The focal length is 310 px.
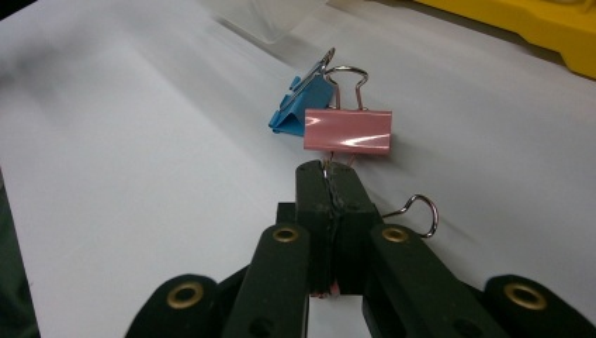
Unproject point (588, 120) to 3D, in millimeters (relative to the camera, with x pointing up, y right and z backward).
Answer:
(23, 138, -144)

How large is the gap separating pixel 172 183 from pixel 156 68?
0.412 ft

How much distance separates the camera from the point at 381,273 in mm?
64

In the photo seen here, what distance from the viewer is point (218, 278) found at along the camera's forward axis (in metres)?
0.14

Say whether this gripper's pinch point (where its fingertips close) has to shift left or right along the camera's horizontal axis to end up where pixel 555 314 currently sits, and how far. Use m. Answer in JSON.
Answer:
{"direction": "right", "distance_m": 0.035}

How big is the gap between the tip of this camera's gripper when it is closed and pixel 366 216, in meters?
0.04

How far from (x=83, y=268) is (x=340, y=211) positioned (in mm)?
159

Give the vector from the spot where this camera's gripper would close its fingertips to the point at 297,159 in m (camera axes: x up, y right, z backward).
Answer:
(0.011, -0.009, -0.058)

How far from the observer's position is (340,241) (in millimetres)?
78

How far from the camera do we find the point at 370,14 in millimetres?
228

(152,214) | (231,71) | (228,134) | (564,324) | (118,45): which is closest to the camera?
(564,324)

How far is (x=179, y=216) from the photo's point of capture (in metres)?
0.17

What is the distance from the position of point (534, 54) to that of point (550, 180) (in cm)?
8.4

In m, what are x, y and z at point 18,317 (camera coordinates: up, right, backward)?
(-0.076, -0.142, -0.156)

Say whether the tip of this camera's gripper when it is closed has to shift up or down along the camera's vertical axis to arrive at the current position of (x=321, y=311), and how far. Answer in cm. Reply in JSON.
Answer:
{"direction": "down", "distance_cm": 5.3}

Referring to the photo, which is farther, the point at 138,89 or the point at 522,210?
the point at 138,89

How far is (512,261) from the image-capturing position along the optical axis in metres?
0.12

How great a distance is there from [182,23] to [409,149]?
0.813ft

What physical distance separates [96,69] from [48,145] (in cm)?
8.6

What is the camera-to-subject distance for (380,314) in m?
0.07

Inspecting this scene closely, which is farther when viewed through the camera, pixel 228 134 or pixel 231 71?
pixel 231 71

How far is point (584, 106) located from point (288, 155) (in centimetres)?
14.9

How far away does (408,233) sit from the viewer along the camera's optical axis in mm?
72

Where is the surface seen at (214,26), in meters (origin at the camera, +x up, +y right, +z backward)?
(0.127, -0.074, -0.271)

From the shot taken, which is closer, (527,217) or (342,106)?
(527,217)

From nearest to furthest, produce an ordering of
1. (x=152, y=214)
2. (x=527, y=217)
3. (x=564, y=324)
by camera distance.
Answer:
(x=564, y=324), (x=527, y=217), (x=152, y=214)

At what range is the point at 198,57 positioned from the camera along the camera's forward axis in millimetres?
250
